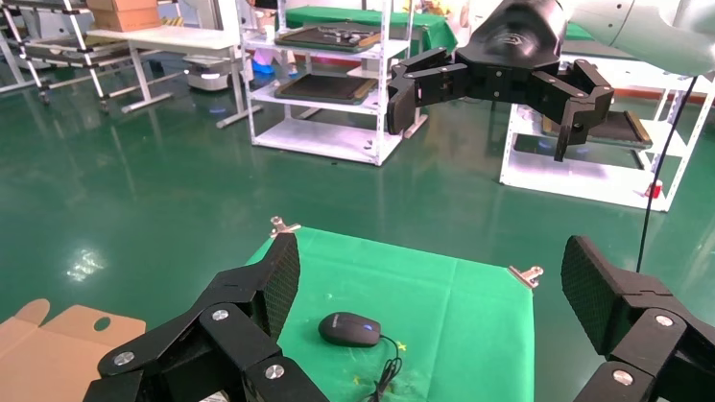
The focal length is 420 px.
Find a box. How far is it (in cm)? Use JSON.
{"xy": [52, 351], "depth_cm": 69.0}
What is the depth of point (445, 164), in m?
2.528
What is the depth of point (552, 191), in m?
2.263
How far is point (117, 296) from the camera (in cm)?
152.0
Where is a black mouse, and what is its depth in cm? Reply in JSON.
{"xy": [348, 329], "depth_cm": 62.9}
